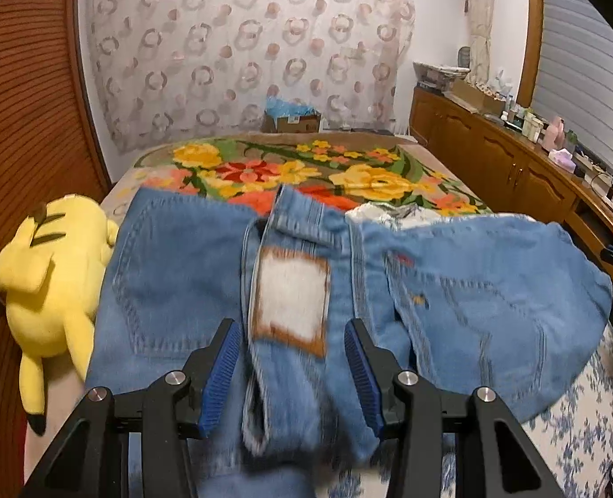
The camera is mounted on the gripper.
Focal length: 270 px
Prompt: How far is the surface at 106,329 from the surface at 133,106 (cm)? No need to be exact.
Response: 192

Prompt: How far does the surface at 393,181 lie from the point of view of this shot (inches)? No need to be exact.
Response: 39

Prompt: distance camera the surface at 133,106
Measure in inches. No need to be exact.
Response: 56

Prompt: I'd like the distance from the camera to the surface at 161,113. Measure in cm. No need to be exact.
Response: 151

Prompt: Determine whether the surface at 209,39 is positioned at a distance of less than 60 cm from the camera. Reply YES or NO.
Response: NO

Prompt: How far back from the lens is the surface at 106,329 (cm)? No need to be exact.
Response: 15

